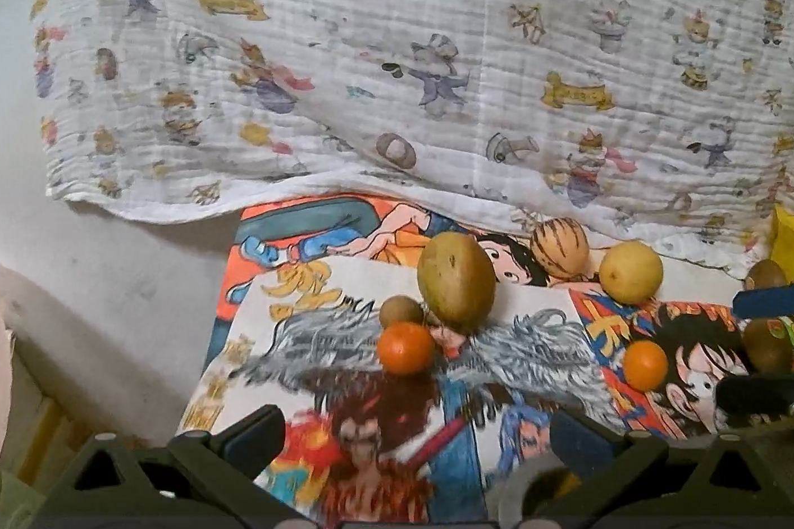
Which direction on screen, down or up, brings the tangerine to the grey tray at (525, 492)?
down
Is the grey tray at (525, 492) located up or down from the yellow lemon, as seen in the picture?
down
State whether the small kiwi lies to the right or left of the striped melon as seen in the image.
left
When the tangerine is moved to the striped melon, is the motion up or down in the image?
up
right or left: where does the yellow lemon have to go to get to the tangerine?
left
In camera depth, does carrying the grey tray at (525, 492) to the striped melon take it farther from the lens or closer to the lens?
farther
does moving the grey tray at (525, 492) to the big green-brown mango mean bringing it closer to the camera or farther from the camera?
farther
